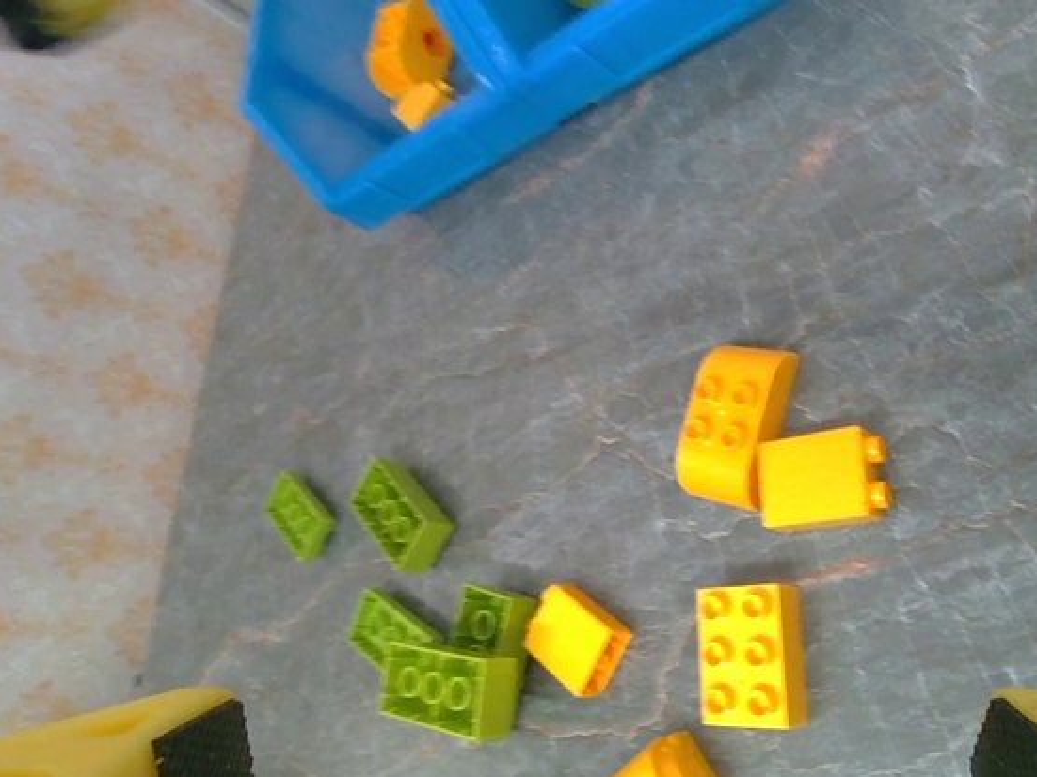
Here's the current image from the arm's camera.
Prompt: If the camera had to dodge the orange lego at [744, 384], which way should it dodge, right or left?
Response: left

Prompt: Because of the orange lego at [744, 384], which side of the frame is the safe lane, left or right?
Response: left

